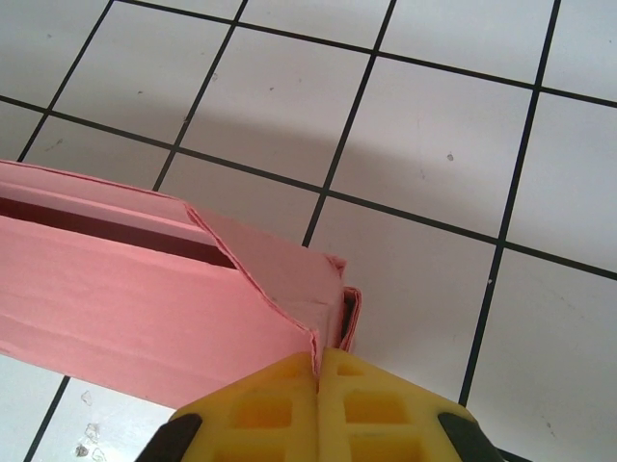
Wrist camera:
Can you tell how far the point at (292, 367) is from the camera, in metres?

0.082 metres

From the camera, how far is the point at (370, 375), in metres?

0.077 metres

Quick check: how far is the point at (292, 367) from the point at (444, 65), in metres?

0.222 metres

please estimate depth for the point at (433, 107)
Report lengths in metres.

0.229 metres

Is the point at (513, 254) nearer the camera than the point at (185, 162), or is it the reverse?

the point at (513, 254)

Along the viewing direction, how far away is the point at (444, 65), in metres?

0.235 metres

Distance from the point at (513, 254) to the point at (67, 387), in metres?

0.251 metres

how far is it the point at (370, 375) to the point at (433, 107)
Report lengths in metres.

0.195 metres

